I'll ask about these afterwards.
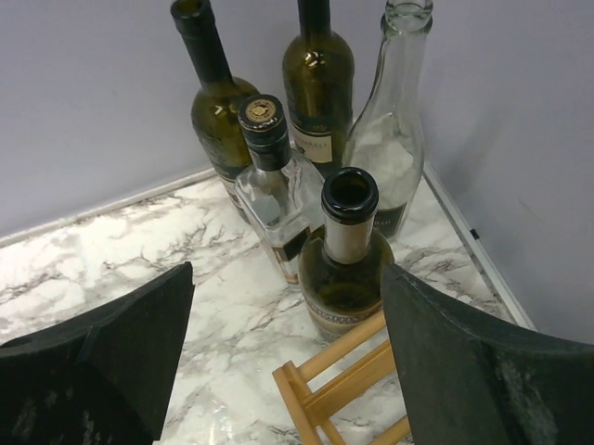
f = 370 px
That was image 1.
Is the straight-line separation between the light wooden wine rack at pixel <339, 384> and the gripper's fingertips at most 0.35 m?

Yes.

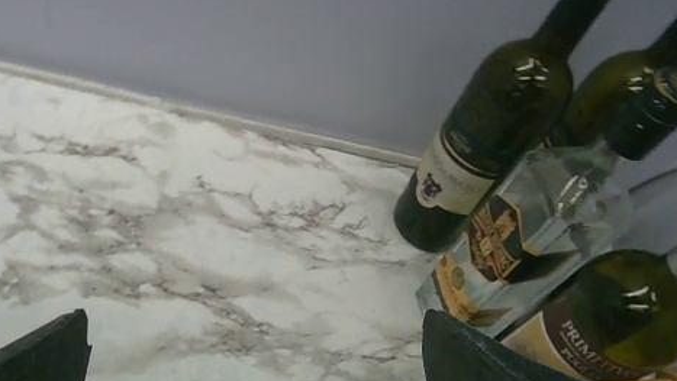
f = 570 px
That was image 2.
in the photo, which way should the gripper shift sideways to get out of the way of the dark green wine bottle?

Left.

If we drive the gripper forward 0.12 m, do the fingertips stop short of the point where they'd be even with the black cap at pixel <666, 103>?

Yes.

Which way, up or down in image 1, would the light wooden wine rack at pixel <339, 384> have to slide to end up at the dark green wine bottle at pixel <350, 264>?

Up.

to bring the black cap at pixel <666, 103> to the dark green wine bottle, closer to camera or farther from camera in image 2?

Farther.

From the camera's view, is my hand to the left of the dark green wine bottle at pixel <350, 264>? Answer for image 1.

Yes.

